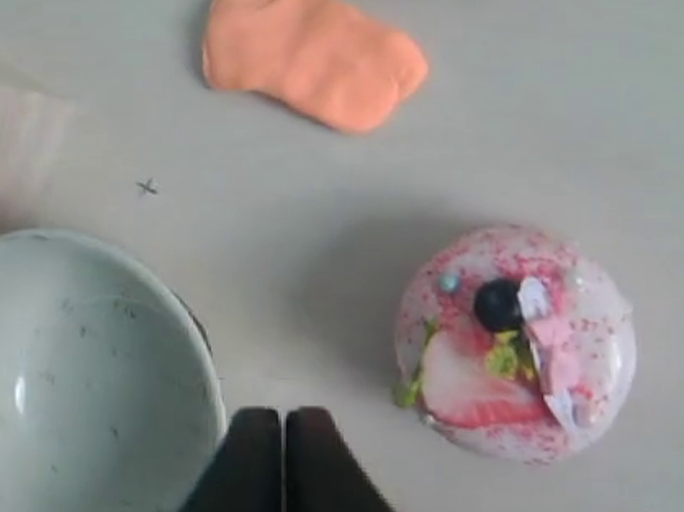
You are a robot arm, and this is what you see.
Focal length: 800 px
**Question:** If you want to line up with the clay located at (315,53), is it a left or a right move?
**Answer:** right

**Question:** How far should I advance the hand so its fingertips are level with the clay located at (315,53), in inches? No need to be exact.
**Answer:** approx. 7in

